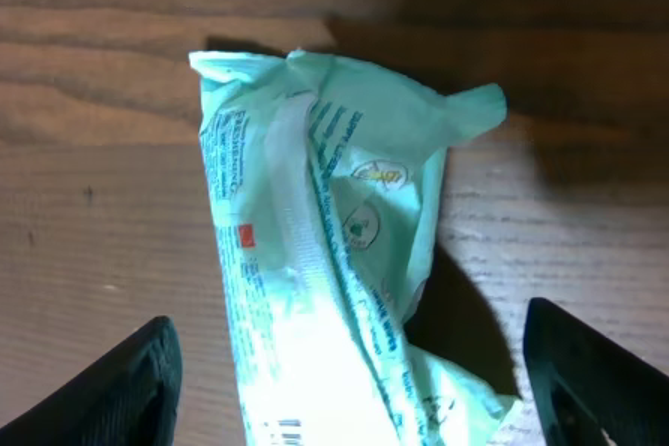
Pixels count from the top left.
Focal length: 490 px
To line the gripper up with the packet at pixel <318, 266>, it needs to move 0.4 centimetres left.
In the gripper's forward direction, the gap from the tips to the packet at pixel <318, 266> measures 1.0 centimetres.
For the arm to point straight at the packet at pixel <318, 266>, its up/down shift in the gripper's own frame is 1.3 centimetres up.
